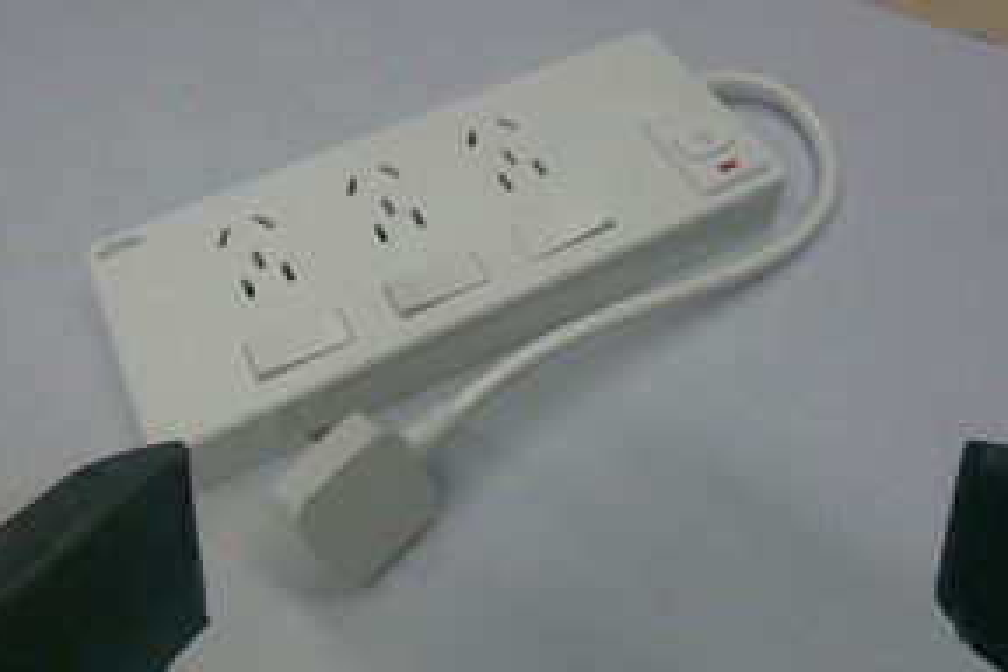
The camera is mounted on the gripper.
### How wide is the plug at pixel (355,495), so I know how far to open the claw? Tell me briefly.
37 mm, roughly.

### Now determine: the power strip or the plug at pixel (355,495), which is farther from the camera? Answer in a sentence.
The power strip is farther.

